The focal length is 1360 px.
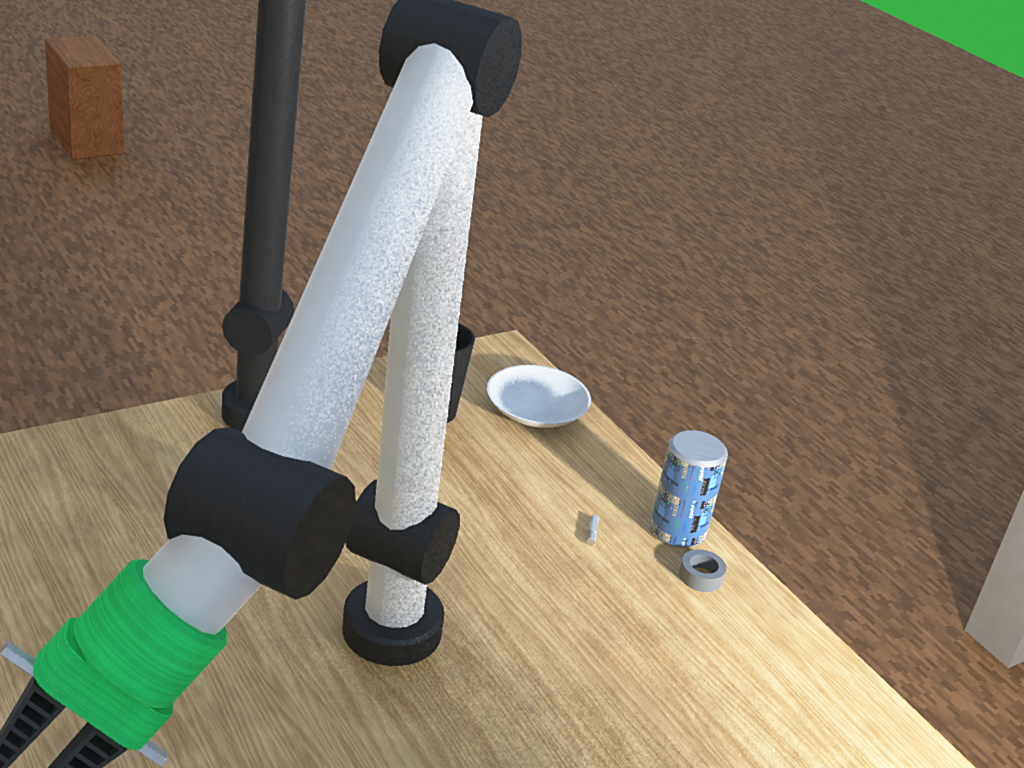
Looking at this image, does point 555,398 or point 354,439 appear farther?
point 555,398

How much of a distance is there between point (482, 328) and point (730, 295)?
0.808 m

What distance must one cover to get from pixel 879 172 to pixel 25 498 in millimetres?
4051

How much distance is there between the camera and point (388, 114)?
95.5 centimetres

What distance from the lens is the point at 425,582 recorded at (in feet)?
4.170

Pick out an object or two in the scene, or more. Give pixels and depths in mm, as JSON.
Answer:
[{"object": "battery", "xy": [592, 530], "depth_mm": 1523}, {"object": "bowl", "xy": [538, 395], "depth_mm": 1752}]

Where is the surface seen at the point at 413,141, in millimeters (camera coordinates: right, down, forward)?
(-68, -167, 933)

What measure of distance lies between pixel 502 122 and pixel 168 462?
3505 millimetres

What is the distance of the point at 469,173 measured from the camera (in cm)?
106.3

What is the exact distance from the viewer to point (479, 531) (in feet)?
4.962

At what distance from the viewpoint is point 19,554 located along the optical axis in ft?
4.546

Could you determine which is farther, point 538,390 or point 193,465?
point 538,390

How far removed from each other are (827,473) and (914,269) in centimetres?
127.8

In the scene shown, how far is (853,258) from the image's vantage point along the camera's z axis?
4308 millimetres

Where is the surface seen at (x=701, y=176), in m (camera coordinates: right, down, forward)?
(0.657, -0.720, 4.699)

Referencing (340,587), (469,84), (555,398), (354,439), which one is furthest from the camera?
(555,398)

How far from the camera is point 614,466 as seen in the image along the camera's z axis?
1.650 meters

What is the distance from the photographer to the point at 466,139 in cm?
104.2
